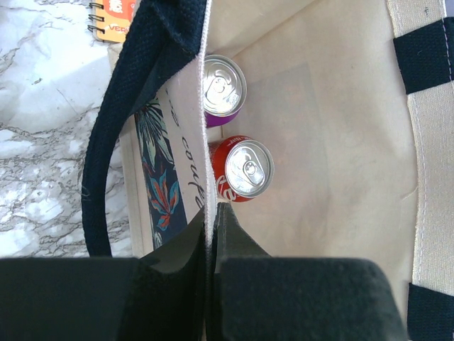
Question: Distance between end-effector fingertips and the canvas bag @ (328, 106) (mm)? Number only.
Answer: 157

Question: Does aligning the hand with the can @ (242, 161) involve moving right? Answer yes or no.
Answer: yes

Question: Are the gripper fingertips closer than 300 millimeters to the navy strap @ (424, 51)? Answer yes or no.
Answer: yes

